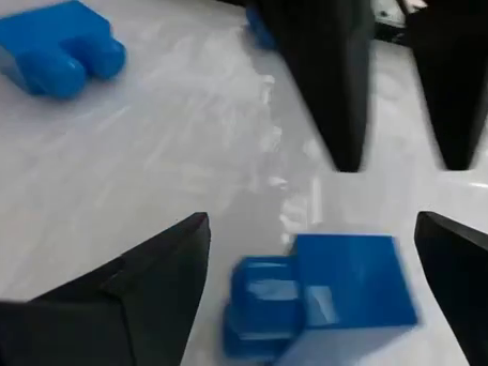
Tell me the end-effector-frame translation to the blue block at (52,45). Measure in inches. left: 5.8 in, up: 2.2 in and forward: 5.0 in
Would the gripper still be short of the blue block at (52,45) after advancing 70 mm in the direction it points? yes
